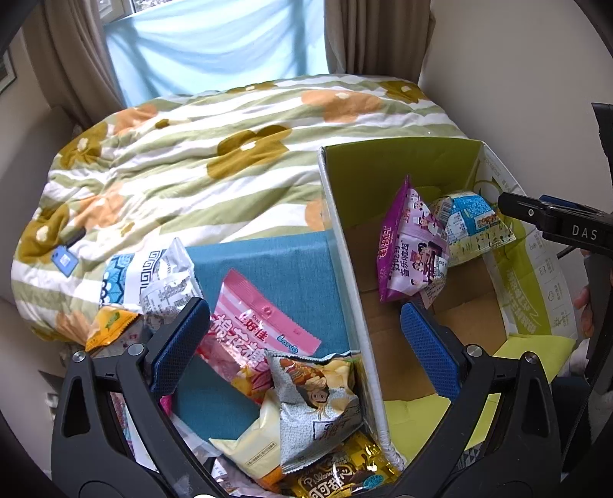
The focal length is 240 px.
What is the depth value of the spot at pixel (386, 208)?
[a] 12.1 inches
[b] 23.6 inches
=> [a] 12.1 inches
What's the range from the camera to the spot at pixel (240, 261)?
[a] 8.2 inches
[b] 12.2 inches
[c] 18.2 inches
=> [b] 12.2 inches
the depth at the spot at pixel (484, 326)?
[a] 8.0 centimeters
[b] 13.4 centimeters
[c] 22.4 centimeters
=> [c] 22.4 centimeters
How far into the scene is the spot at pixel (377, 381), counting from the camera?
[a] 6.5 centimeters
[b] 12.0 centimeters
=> [b] 12.0 centimeters
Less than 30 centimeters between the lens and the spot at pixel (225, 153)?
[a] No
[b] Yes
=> [a] No
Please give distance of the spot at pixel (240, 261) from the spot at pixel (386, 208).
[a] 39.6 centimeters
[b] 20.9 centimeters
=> [b] 20.9 centimeters
